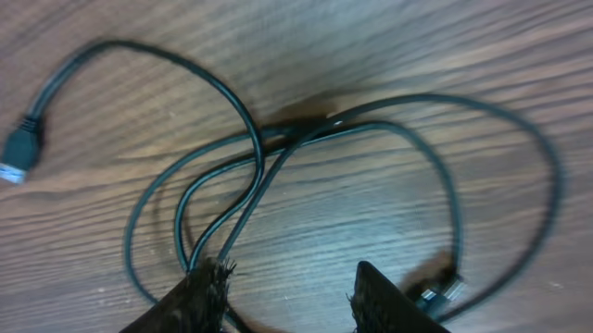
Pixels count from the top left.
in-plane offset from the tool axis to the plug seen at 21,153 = left: 16.3 centimeters and up: 0.4 centimeters
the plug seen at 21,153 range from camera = 17.7 centimeters
